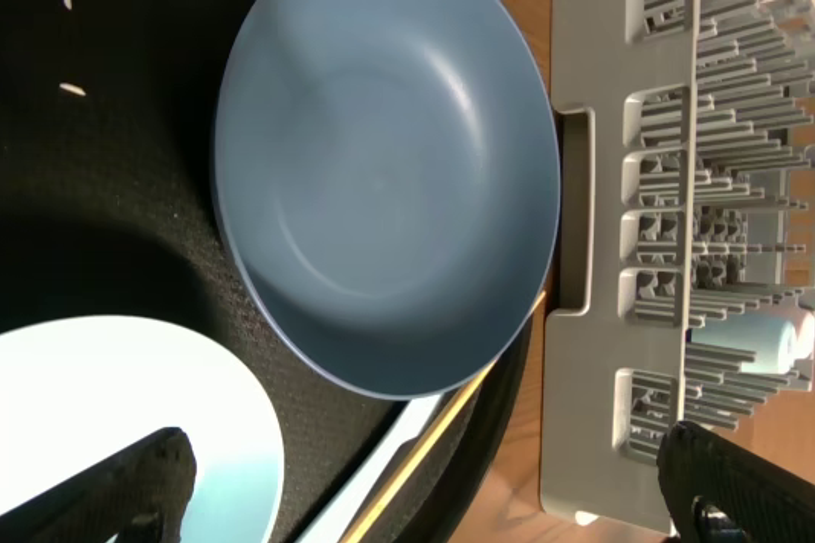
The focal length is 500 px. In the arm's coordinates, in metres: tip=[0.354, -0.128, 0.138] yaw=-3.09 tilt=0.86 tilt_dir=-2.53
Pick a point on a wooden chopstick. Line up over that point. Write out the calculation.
Wooden chopstick: at (368, 517)
Where the gripper would land: (218, 365)
Error right in the image ≈ 0.092 m
Error up in the image ≈ -0.101 m
Image right, in the arm's axes = (cos(yaw), sin(yaw)) = (cos(-3.09), sin(-3.09)) = (-0.999, -0.052)
Image up, in the arm's axes = (-sin(yaw), cos(yaw)) = (0.052, -0.999)
Move = error right × image right + error up × image up = 0.092 × (-0.999, -0.052) + (-0.101) × (0.052, -0.999) = (-0.097, 0.096) m
Goal = tip + move = (0.354, -0.128) + (-0.097, 0.096) = (0.257, -0.032) m
Distance to move = √((-0.097)² + 0.096²) = 0.136 m
Already lined up (within 0.02 m)? 0.136 ≥ 0.02, so no
